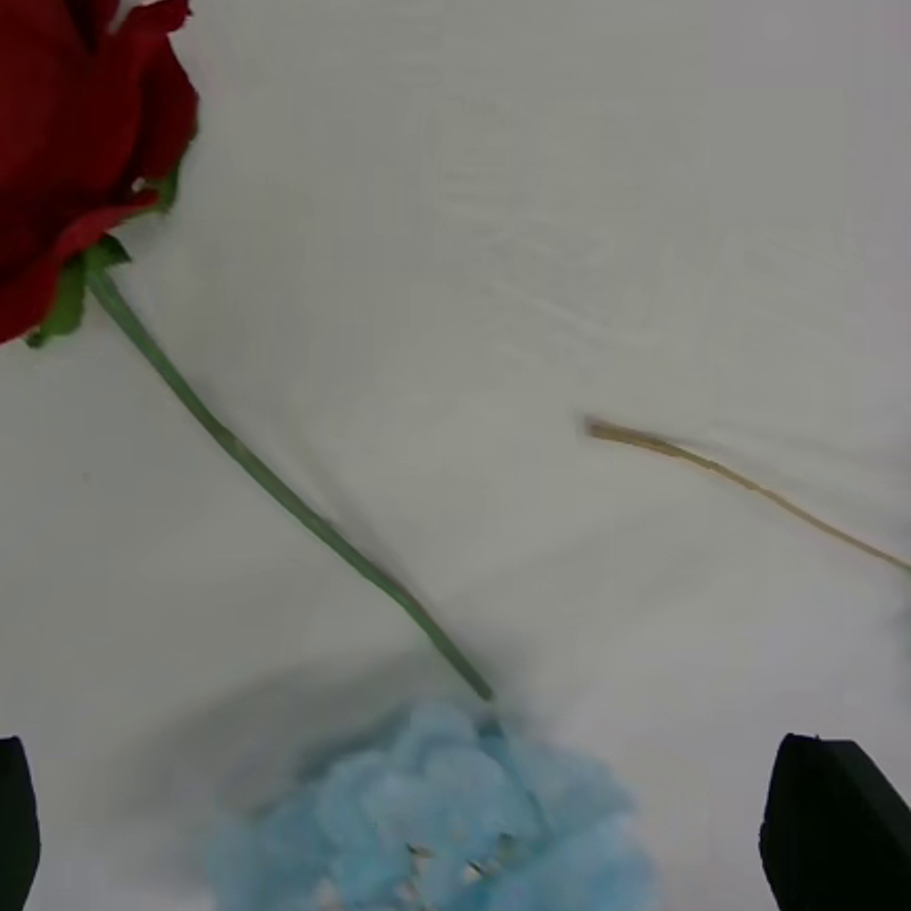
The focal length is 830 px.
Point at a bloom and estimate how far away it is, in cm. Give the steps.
Location: (455, 865)
Edge pixels: (210, 865), (648, 865)
Apparent size = 648 - 210 = 438 px
True size: about 16.6 cm
Depth = focal length * true size / apparent size = 830 * 16.6 / 438 = 31.5 cm
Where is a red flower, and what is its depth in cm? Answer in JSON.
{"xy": [21, 126], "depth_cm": 14.6}
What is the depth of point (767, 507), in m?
0.328
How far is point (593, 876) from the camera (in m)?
0.275
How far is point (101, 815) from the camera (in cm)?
31.4
